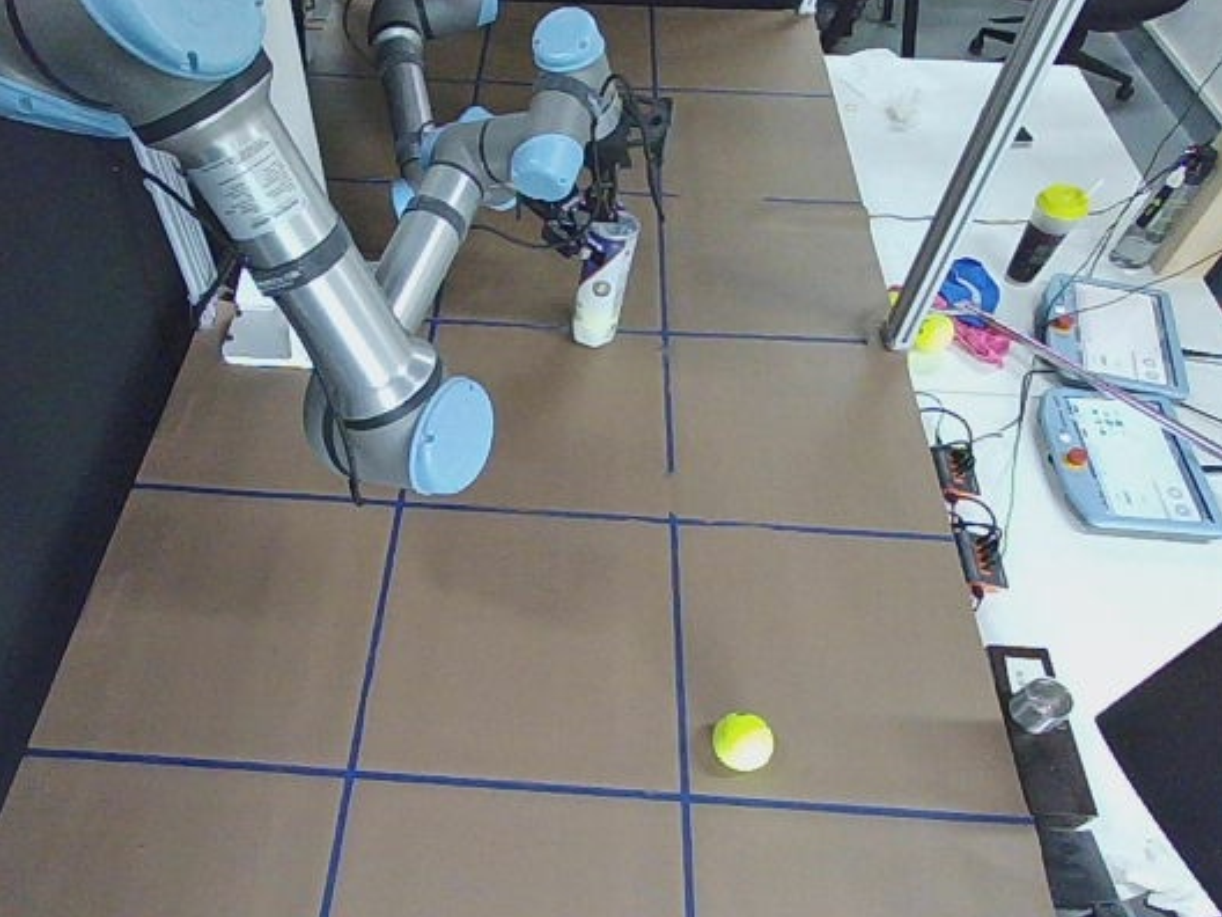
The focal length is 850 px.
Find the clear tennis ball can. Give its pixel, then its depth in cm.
(612, 239), 129.2 cm
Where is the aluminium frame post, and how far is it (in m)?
(1031, 70), 1.048 m
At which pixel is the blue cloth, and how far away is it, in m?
(968, 281), 1.687 m
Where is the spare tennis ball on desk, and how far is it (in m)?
(936, 334), 1.553 m
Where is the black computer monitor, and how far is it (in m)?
(1190, 725), 0.874 m
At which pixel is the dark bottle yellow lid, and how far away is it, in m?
(1058, 207), 1.561 m
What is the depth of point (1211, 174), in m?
1.57
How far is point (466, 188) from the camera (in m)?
1.02
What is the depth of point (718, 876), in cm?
95.5
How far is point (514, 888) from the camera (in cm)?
95.1
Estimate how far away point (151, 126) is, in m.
0.61
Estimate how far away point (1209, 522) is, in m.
1.32
